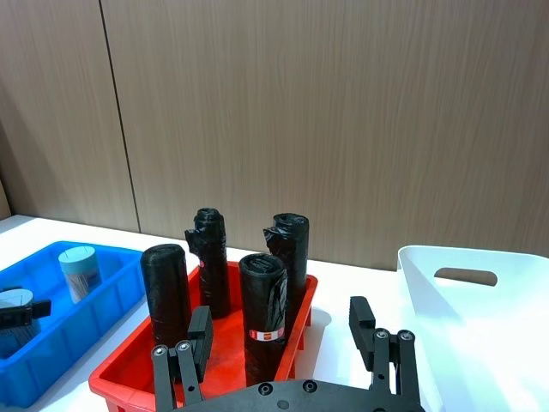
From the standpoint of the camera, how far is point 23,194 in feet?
2.729

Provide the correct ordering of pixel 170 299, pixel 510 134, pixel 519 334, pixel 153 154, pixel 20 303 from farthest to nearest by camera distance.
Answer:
pixel 153 154 → pixel 510 134 → pixel 519 334 → pixel 20 303 → pixel 170 299

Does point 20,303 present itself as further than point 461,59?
No

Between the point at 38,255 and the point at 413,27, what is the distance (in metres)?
0.653

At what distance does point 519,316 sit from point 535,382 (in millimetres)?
88

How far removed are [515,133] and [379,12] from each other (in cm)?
25.4

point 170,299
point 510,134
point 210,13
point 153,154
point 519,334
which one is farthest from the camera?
point 153,154

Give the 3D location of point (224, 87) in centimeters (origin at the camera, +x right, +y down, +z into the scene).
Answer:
(-8.4, -20.6, 58.2)

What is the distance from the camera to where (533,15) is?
41.7 cm

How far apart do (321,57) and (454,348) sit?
0.449 meters

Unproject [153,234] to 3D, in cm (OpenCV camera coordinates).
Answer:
(-26.5, 6.3, 74.6)

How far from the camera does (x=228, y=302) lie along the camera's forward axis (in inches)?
19.12

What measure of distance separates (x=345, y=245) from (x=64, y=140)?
636 millimetres

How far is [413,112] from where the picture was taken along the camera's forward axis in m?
0.500

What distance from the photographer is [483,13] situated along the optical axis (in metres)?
0.432

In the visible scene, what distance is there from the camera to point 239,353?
425 mm

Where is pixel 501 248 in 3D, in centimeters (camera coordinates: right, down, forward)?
(36.2, 6.7, 53.1)

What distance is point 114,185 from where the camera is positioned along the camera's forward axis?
2.408 feet

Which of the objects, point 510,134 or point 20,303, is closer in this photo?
point 20,303

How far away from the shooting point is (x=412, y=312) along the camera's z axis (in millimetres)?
347

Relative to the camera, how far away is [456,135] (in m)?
0.492

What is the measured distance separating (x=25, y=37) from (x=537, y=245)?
993 mm
